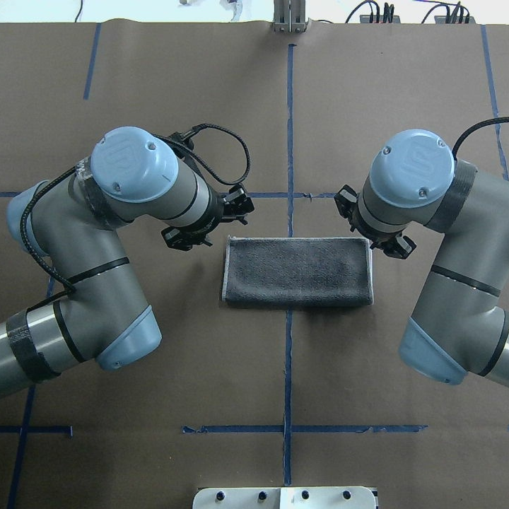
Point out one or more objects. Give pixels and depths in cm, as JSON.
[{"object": "pink towel grey back", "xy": [273, 271], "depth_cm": 83.6}, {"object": "aluminium frame post", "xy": [289, 15], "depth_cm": 99.2}]
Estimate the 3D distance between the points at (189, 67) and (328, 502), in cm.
82.8
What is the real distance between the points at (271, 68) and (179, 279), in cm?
46.8
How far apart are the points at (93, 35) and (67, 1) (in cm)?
27.6
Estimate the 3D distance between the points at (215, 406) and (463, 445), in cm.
38.2
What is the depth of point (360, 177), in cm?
90.7
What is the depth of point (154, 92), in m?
0.975
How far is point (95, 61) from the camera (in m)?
0.995
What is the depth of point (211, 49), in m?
1.016
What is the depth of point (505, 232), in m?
0.492
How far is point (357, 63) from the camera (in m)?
1.001
